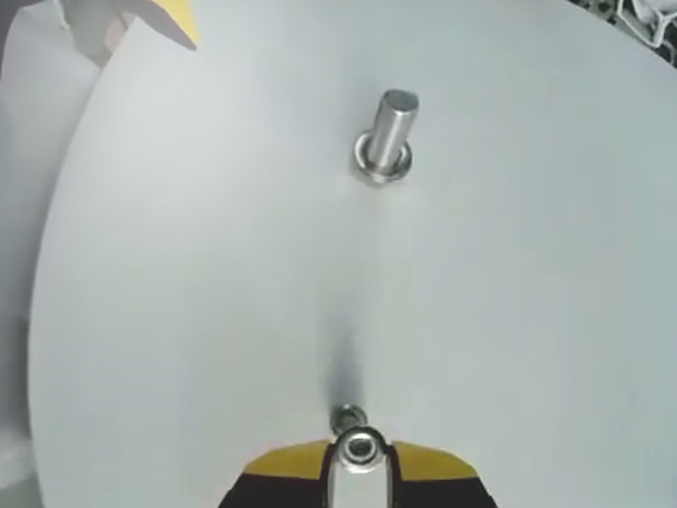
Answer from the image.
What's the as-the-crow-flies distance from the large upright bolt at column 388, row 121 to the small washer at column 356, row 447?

5.7 inches.

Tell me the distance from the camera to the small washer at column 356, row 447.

4.4 inches.

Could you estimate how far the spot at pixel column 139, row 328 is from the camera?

7.0 inches.

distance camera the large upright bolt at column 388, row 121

6.4 inches.

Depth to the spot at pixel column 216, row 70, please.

9.3 inches.

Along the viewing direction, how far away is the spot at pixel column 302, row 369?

7.0 inches.

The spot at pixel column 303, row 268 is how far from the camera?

7.6 inches.

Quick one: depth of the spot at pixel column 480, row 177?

8.7 inches.

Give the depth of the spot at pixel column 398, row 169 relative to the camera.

7.8 inches.

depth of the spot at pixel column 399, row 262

7.8 inches.

